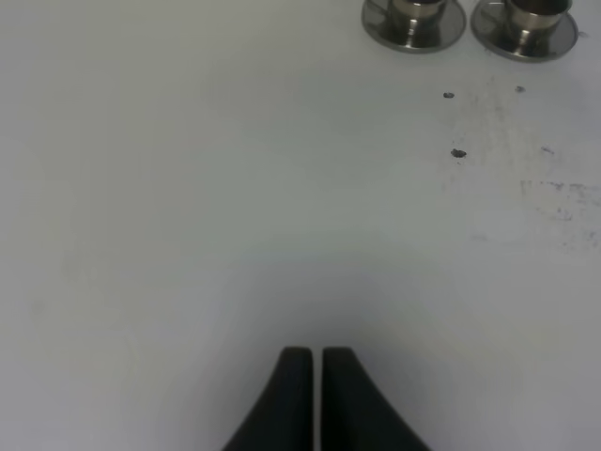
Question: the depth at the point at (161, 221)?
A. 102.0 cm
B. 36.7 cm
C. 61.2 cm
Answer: B

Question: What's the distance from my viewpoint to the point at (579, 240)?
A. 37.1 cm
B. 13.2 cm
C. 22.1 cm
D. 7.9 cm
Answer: A

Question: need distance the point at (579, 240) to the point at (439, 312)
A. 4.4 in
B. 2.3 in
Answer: A

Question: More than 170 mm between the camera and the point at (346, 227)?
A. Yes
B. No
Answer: A

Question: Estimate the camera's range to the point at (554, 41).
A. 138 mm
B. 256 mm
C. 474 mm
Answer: C

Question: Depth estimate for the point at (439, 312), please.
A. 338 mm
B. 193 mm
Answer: A

